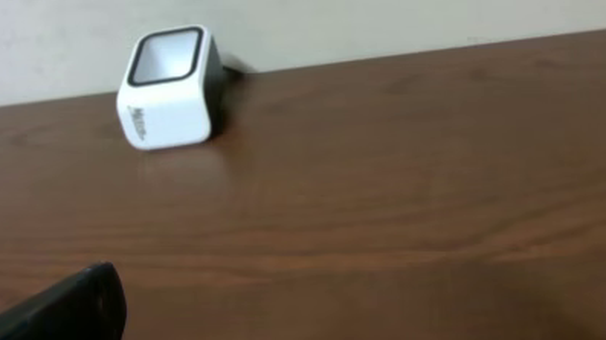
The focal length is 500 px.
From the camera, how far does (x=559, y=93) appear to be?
42.5 cm

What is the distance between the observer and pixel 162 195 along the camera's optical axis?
0.437 meters

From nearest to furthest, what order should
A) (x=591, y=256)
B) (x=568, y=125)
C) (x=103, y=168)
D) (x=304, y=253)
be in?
(x=591, y=256)
(x=304, y=253)
(x=568, y=125)
(x=103, y=168)

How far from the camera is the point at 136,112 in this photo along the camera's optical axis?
1.573 feet

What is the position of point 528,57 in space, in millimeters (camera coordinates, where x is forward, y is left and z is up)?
(493, -240, 119)

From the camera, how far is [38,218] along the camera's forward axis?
0.453m

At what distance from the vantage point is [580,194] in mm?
319

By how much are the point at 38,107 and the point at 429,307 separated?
0.580m

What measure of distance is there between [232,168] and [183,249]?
97 mm

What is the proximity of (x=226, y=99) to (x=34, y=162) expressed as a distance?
202mm

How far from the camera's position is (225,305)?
1.055ft

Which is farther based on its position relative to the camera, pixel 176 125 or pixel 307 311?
pixel 176 125

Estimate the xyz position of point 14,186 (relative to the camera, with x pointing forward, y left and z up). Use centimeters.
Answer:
(50.9, 27.2, -1.4)

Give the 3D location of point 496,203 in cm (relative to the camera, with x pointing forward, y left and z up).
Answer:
(33.2, -13.4, -2.4)

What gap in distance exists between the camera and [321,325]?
0.954 feet

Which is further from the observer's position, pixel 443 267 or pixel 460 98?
pixel 460 98

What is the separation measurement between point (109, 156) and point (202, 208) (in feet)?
0.525

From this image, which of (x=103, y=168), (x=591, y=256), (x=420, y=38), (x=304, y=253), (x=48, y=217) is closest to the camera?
(x=591, y=256)

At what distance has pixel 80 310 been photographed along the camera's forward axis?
0.292ft

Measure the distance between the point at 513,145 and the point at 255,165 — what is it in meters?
0.218

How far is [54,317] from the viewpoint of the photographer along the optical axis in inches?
3.29

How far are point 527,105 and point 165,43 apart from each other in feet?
1.186

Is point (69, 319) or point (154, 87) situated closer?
point (69, 319)
